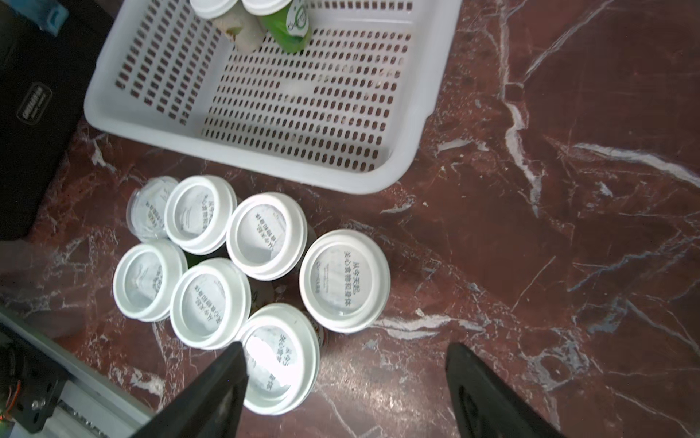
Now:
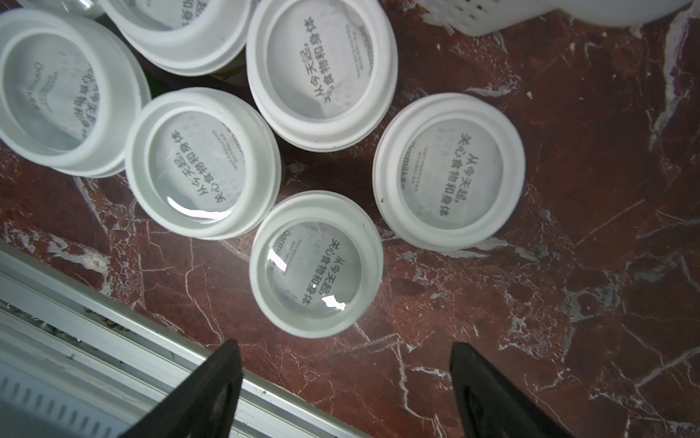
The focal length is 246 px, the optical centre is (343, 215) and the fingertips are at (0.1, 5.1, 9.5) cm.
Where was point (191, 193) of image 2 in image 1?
[203, 320]
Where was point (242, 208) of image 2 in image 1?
[225, 325]
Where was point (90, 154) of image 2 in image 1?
[156, 307]
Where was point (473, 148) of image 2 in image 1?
[354, 258]
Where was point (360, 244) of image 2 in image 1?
[292, 336]
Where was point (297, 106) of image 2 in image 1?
[255, 258]
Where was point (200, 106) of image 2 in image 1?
[205, 271]
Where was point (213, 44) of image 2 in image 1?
[215, 237]
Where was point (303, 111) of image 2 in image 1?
[258, 260]
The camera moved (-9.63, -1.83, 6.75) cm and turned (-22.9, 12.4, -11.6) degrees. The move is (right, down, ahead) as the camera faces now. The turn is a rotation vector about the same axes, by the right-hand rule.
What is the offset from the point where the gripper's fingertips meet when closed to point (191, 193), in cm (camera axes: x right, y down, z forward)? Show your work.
Match in image 1: (203, 320)
Lens distortion: small
Without the rotation = (203, 320) rotated by (22.9, -12.4, 11.6) degrees = (124, 186)
Disparity in x = 124 - 191 = -67 px
Pixels from centre = 124 - 343 = -219 px
Depth = (focal length × move right - pixels from centre × move ahead) / disparity = (246 × (-9.63) - (-219) × 6.75) / (-67) = (-2368.98 - (-1478.25)) / (-67) = -890.73 / (-67) = 13.3 cm
Right of the camera = (x - centre x) × depth / focal length = (191 - 343) × 13.3 / 246 = -8.2 cm
Down from the camera = (y - centre y) × depth / focal length = (193 - 215) × 13.3 / 246 = -1.2 cm
Offset = (right, down, depth) - fingertips = (-8.2, -1.2, 13.3) - (0.1, 5.1, 9.5) = (-8.3, -6.3, 3.8) cm
Is that point where the fingertips would close? no
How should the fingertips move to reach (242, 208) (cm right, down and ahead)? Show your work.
Match in image 1: (225, 325)
Lens distortion: small
Without the rotation = (225, 325) rotated by (22.9, -12.4, 11.6) degrees = (152, 196)
Disparity in x = 152 - 242 = -90 px
Pixels from centre = 152 - 343 = -191 px
Depth = (focal length × move right - pixels from centre × move ahead) / disparity = (246 × (-9.63) - (-191) × 6.75) / (-90) = (-2368.98 - (-1289.25)) / (-90) = -1079.73 / (-90) = 12.0 cm
Right of the camera = (x - centre x) × depth / focal length = (242 - 343) × 12.0 / 246 = -4.9 cm
Down from the camera = (y - centre y) × depth / focal length = (208 - 215) × 12.0 / 246 = -0.3 cm
Offset = (right, down, depth) - fingertips = (-4.9, -0.3, 12.0) - (0.1, 5.1, 9.5) = (-5.0, -5.4, 2.5) cm
Is that point where the fingertips would close? no
